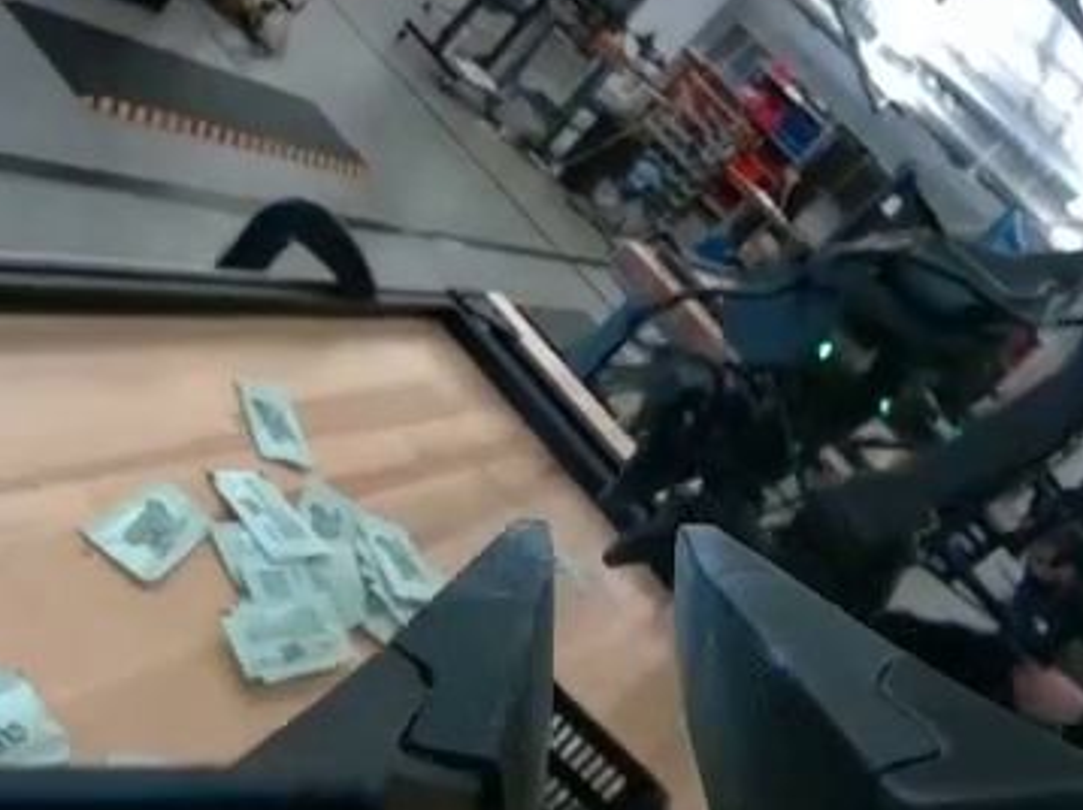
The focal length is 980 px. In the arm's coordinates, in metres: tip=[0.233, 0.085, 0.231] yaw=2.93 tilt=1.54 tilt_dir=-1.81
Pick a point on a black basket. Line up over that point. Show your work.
Black basket: pixel (606, 805)
Going straight down, the gripper lands: below the picture
Error right in the picture: about 0.198 m
Error up in the picture: about 0.246 m
Picture right, in the arm's axes = (cos(yaw), sin(yaw)) = (cos(2.93), sin(2.93)) = (-0.978, 0.210)
Picture up, in the arm's axes = (-sin(yaw), cos(yaw)) = (-0.210, -0.978)
Move = error right * picture right + error up * picture up = 0.198 * (-0.978, 0.210) + 0.246 * (-0.210, -0.978) = (-0.245, -0.199) m
Target = tip + move = (0.233, 0.085) + (-0.245, -0.199) = (-0.012, -0.114) m
Length of the move = sqrt((-0.245)^2 + (-0.199)^2) = 0.316 m
Lined up to begin with (within 0.02 m)? 0.316 >= 0.02, so no
